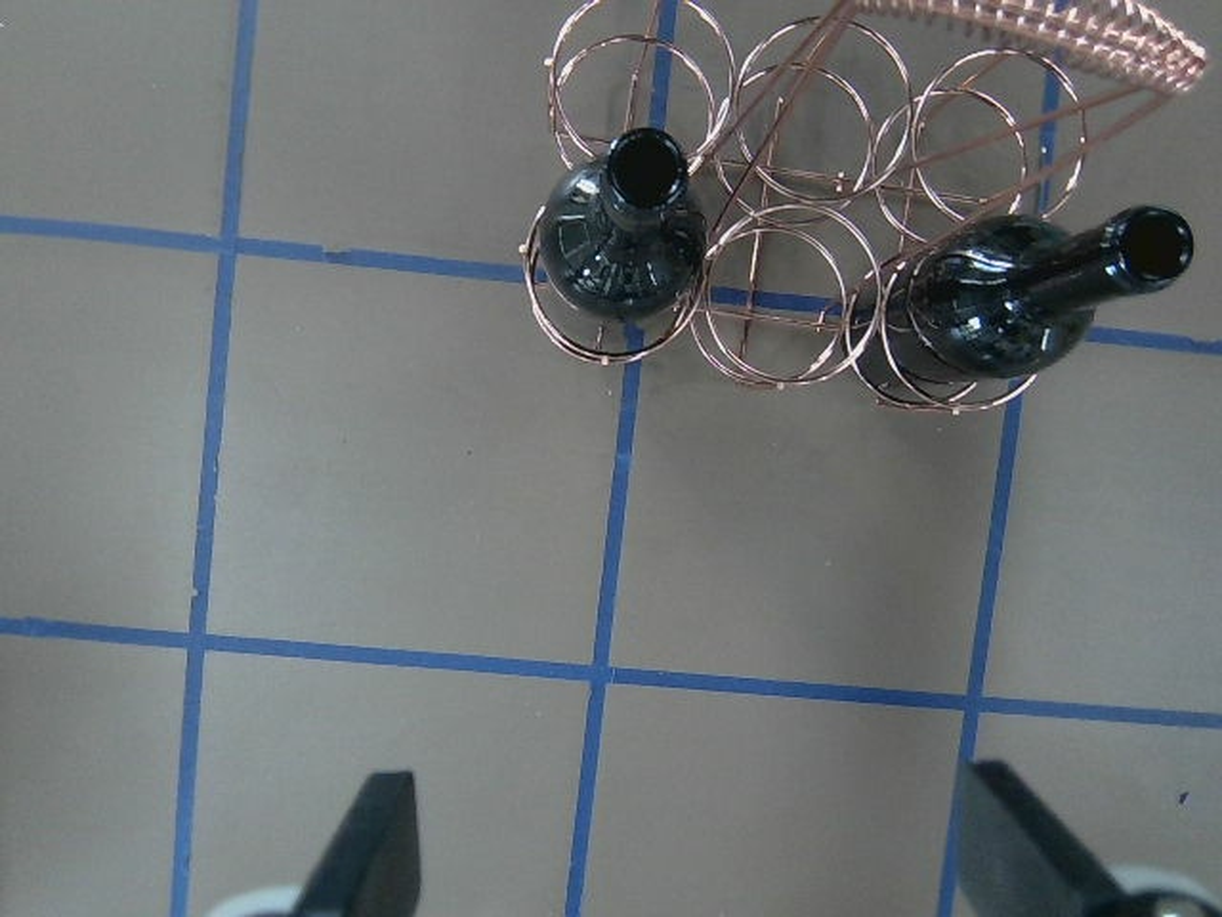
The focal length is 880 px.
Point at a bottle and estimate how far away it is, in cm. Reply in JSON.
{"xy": [995, 304], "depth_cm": 37.0}
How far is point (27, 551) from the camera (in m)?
0.525
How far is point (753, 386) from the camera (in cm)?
53.0
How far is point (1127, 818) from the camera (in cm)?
57.0
